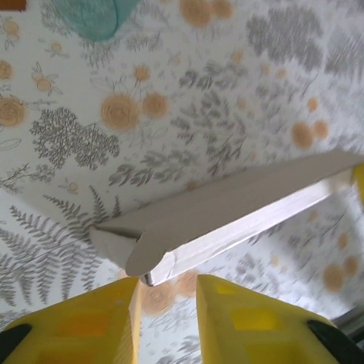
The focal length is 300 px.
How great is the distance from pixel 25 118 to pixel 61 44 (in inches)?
3.39

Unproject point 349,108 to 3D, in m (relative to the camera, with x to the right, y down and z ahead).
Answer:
(0.263, -0.115, 0.478)

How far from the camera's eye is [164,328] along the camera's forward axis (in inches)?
11.98

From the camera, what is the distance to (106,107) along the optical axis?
11.93 inches

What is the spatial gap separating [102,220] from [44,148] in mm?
88

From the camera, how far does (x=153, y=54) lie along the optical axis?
334 millimetres

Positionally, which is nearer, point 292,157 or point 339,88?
point 292,157

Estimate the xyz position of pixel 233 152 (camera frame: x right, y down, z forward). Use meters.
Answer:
(0.062, -0.036, 0.368)

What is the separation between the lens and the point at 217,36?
1.240 feet

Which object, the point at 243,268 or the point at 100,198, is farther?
the point at 243,268

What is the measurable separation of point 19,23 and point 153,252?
0.870ft

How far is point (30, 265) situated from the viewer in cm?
25.6

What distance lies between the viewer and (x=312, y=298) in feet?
1.311

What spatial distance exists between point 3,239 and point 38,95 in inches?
5.38

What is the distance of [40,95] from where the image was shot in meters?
0.275

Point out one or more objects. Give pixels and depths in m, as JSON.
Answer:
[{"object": "box", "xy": [238, 209], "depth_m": 0.192}]

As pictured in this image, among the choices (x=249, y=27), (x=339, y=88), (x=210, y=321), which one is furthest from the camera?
(x=339, y=88)

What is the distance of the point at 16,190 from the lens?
0.257 m
